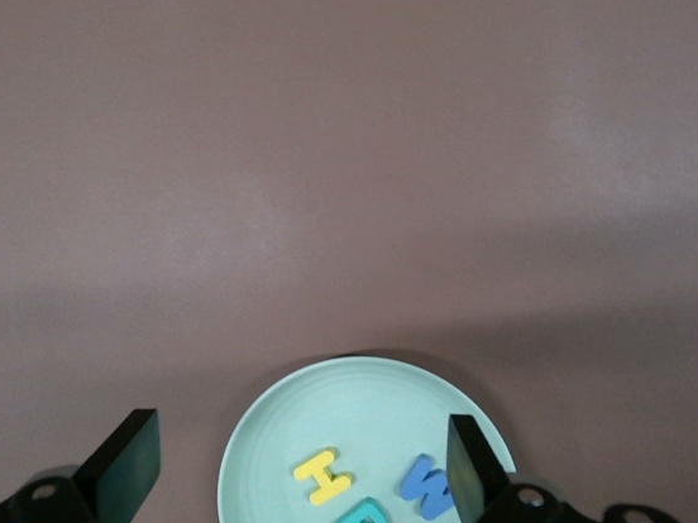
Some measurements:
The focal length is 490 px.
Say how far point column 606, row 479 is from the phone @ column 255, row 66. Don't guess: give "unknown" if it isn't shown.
unknown
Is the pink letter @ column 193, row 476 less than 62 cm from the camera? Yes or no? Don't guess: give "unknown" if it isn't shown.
unknown
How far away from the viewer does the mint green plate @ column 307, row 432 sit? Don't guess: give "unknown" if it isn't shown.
34.7 cm
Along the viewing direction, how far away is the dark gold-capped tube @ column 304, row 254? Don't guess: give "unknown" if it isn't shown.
unknown
